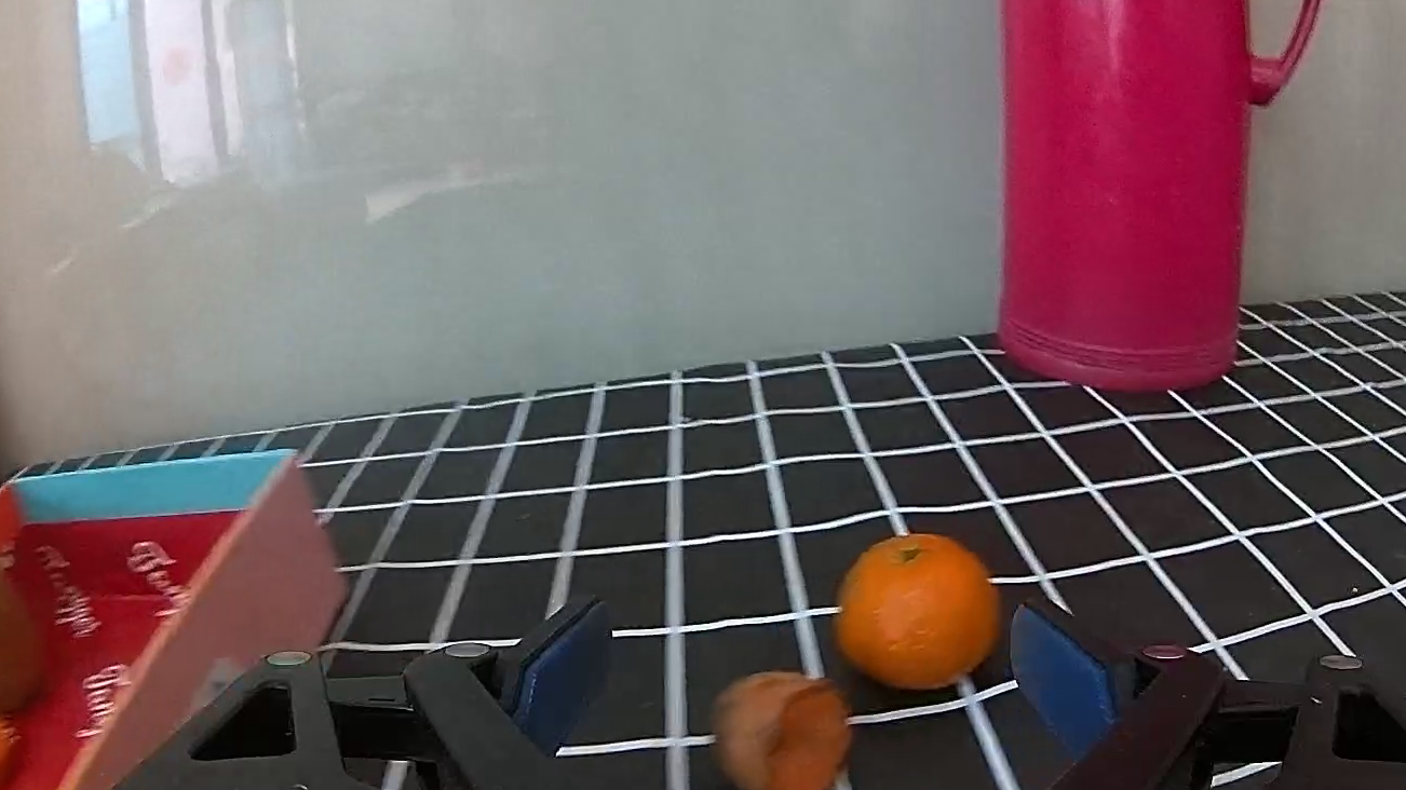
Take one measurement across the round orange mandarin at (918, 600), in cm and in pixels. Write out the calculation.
True span: about 4.0 cm
Edge pixels: (918, 534), (918, 691)
Apparent span = 691 - 534 = 157 px
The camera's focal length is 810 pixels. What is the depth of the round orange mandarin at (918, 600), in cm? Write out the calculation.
Distance from the camera = focal length * true span / apparent span = 810 * 4.0 / 157 = 20.6 cm
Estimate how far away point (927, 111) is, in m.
0.42
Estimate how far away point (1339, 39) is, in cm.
42.6
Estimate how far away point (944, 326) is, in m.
0.47
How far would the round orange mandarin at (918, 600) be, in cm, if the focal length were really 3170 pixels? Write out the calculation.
Distance from the camera = focal length * true span / apparent span = 3170 * 4.0 / 157 = 80.8 cm
